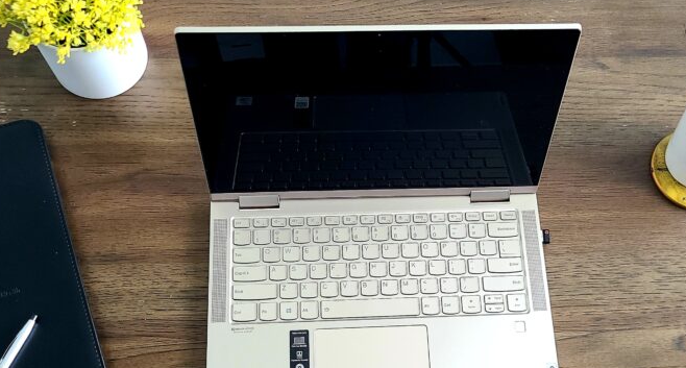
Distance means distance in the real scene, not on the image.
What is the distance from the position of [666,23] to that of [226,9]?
581mm

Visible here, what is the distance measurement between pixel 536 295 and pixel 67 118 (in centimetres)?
58

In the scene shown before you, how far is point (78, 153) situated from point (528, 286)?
1.77 feet

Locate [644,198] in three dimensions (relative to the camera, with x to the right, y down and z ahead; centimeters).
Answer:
(35, 2, 79)

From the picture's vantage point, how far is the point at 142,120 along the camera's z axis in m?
0.84

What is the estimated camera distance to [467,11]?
36.1 inches

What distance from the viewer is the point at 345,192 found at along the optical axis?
2.52 ft

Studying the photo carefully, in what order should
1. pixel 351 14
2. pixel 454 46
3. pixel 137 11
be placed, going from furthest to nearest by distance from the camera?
1. pixel 351 14
2. pixel 137 11
3. pixel 454 46

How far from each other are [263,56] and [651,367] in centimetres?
51

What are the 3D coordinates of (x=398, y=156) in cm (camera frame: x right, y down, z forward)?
(6, -3, 75)

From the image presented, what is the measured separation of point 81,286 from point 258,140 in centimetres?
24

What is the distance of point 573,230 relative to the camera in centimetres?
77

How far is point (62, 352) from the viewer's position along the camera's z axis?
69 cm

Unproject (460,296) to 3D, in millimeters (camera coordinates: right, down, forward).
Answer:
(127, 122, 728)

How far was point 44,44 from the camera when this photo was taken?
2.43ft

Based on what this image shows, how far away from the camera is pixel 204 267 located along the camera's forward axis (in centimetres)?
76

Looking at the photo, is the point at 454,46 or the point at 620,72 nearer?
the point at 454,46

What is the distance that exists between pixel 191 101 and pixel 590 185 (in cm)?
46

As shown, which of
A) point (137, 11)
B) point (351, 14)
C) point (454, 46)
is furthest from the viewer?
point (351, 14)

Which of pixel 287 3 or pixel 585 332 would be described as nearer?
pixel 585 332

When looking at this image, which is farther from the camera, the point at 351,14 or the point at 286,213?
the point at 351,14

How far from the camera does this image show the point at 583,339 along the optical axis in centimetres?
72

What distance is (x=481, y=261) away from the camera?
0.74 metres
